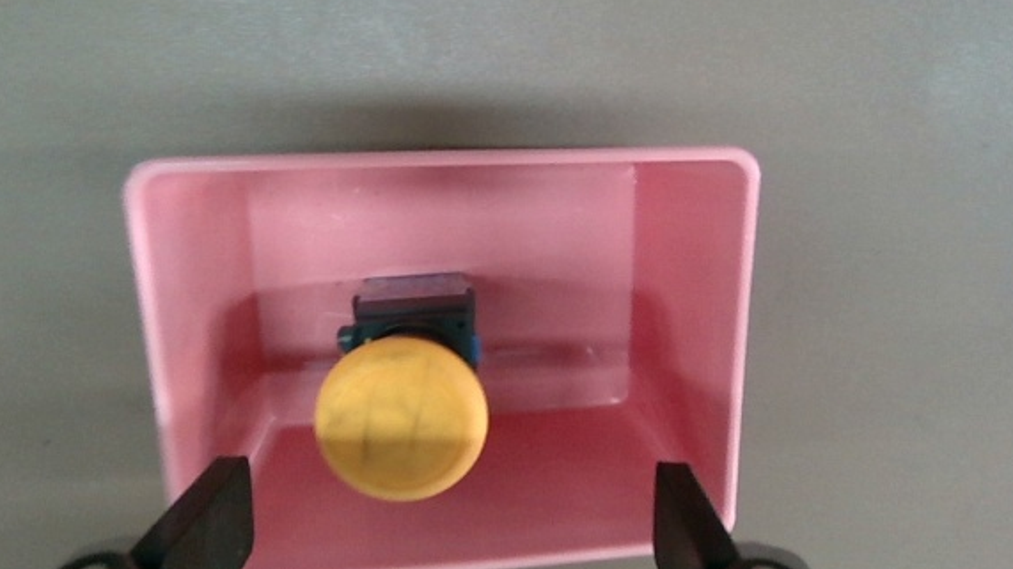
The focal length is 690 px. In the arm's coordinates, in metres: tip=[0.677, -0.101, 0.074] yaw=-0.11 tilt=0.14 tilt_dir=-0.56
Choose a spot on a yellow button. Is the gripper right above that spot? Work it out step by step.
Yellow button: at (400, 408)
Spot straight below the gripper: (459, 479)
Offset right in the image ≈ -0.013 m
Offset up in the image ≈ 0.023 m
Image right, in the arm's axes = (cos(yaw), sin(yaw)) = (cos(-0.11), sin(-0.11)) = (0.994, -0.110)
Image up, in the arm's axes = (-sin(yaw), cos(yaw)) = (0.110, 0.994)
Move = offset right * image right + offset up * image up = -0.013 * (0.994, -0.110) + 0.023 * (0.110, 0.994) = (-0.010, 0.024) m
Goal = tip + move = (0.677, -0.101) + (-0.010, 0.024) = (0.667, -0.077) m
Distance to move = sqrt((-0.010)^2 + 0.024^2) = 0.026 m
Lined up (within 0.02 m)? 0.026 >= 0.02, so no
